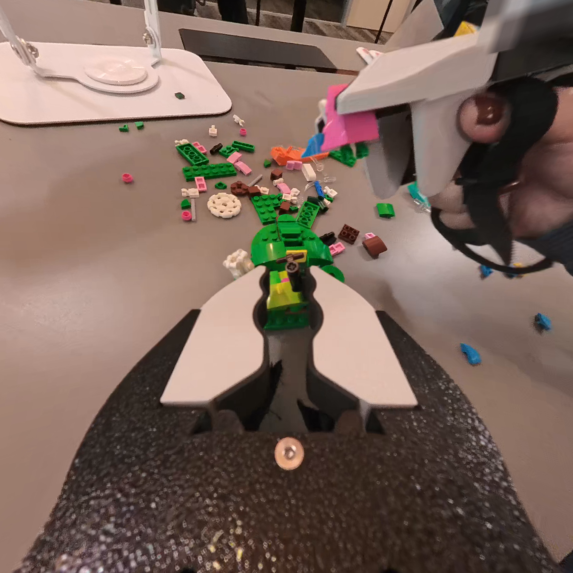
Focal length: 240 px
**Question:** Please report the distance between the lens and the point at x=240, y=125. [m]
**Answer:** The point at x=240, y=125 sits 0.283 meters from the camera.

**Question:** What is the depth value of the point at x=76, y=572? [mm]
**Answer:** The depth of the point at x=76, y=572 is 36 millimeters.

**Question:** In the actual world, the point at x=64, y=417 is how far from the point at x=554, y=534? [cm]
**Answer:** Taking depth into account, the point at x=64, y=417 and the point at x=554, y=534 are 27.2 centimeters apart.

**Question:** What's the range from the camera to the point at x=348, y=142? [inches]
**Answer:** The camera sees the point at x=348, y=142 at a depth of 4.0 inches.

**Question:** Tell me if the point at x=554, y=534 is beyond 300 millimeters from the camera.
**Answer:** no

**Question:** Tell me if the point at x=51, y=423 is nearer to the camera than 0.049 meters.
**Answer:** no

